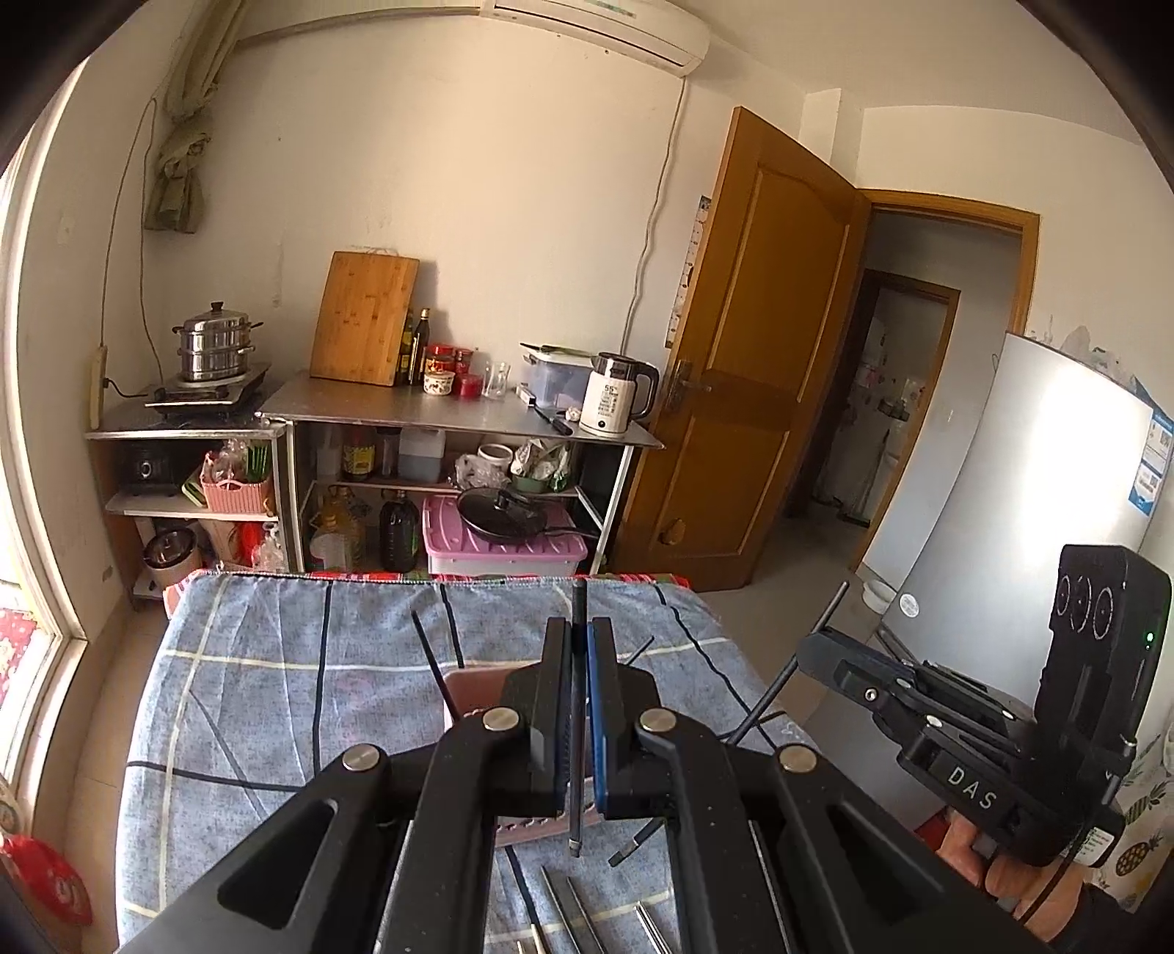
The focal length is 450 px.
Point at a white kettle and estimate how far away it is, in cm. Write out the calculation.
Location: (609, 398)
Edges: (612, 433), (628, 357)
Size in pixels = sqrt((628 - 612)**2 + (433 - 357)**2) = 78 px
Real size ~ 23.3 cm
Depth = focal length * real size / size in pixels = 450 * 23.3 / 78 = 134.4 cm
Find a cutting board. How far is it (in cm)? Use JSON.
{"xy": [368, 286], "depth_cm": 122.8}
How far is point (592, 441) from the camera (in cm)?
128.3
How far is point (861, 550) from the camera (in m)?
2.634
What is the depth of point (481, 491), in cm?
151.1
